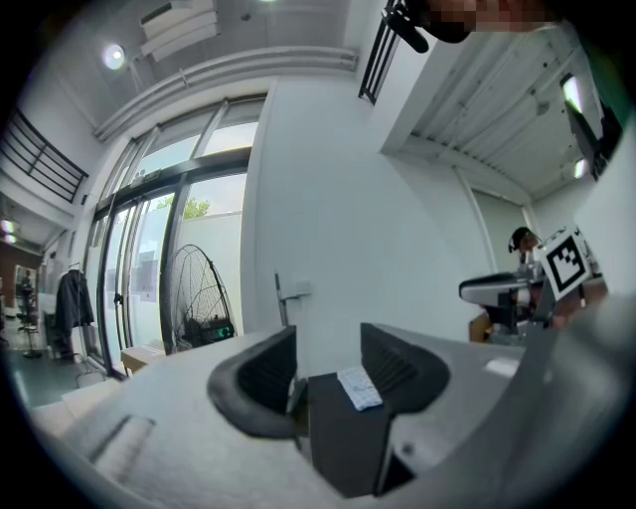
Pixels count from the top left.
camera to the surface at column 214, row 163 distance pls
1233 millimeters

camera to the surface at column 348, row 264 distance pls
910 millimeters

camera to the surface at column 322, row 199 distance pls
989 millimeters

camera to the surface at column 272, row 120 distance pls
1134 millimeters

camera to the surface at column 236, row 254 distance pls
1129 millimeters

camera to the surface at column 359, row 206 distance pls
1013 millimeters

